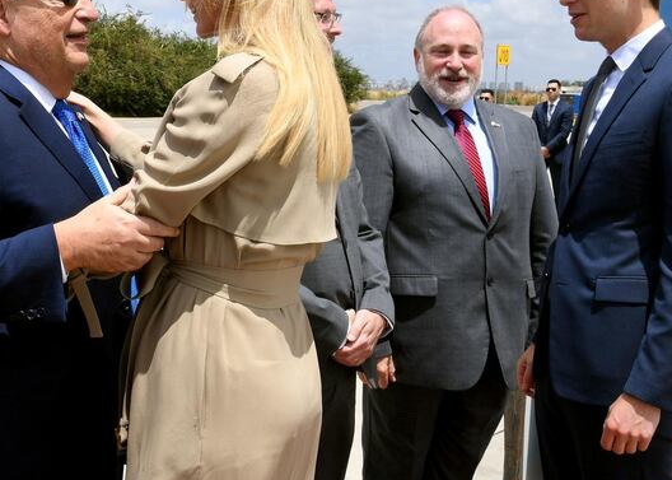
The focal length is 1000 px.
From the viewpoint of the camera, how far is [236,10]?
1948 millimetres

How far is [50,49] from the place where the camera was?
2107mm

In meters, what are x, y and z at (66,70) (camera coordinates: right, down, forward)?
(-0.59, -0.37, 2.15)

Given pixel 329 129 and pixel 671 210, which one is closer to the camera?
pixel 329 129

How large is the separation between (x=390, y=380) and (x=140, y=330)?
135 centimetres

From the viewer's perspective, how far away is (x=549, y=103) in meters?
15.5

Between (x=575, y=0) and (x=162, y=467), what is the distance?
1.65 metres

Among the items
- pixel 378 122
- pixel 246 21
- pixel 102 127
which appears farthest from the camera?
pixel 378 122

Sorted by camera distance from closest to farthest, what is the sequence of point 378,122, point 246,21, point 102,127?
point 246,21
point 102,127
point 378,122

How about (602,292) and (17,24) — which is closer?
(17,24)

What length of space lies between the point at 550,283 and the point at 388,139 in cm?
81

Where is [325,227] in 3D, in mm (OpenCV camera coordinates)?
(-23, -26, 2050)

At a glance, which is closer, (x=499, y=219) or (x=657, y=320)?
(x=657, y=320)

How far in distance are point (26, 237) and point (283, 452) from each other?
66cm

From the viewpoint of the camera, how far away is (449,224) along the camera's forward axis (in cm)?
332

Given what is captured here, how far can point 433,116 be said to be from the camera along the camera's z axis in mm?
3405

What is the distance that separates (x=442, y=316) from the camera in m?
3.33

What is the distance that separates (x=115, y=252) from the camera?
1865mm

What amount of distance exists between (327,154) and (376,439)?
1.69 m

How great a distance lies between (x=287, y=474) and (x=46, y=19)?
3.54 feet

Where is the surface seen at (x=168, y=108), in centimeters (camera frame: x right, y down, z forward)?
(-33, -26, 195)

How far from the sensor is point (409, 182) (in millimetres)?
3303

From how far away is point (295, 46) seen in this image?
6.37ft
